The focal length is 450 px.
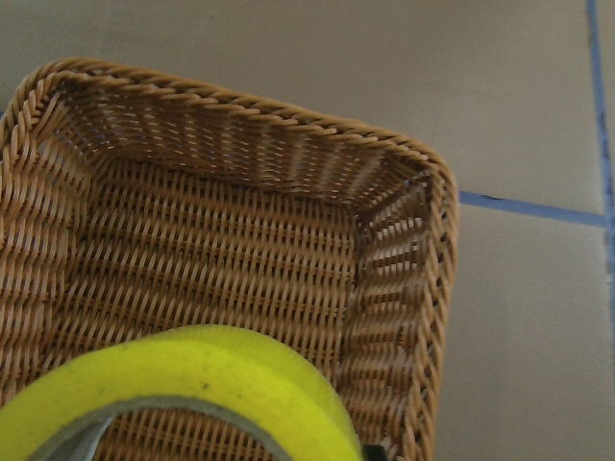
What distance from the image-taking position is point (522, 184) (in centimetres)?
33.8

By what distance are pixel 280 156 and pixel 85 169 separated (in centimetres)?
11.9

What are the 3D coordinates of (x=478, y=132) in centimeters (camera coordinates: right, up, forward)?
(13.0, 7.8, 34.3)

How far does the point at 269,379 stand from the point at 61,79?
0.675 ft

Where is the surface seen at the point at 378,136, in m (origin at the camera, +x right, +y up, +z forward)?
(0.039, 0.054, 0.250)

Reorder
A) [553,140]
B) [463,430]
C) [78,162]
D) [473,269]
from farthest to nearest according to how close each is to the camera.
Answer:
[553,140]
[473,269]
[463,430]
[78,162]

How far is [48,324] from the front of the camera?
25.5 cm

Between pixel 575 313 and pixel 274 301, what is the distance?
21.6 centimetres

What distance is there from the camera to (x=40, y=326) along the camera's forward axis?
0.821ft

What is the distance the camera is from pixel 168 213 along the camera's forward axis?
0.925 ft

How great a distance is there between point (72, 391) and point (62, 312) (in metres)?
0.164

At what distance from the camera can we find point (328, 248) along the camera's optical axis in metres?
0.291

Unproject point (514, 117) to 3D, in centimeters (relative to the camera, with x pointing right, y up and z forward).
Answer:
(16.2, 9.1, 35.1)

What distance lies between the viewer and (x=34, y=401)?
0.383 ft

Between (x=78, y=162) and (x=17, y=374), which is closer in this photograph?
(x=17, y=374)

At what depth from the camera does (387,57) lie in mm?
347

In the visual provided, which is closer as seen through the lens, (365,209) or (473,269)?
(365,209)

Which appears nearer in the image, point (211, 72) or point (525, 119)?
point (211, 72)

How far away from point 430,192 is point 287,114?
0.090 meters

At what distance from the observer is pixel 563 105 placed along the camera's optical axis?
361mm

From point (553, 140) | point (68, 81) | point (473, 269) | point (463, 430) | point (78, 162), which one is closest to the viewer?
point (68, 81)

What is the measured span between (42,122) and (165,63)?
11.0 cm

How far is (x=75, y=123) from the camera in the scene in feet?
0.837
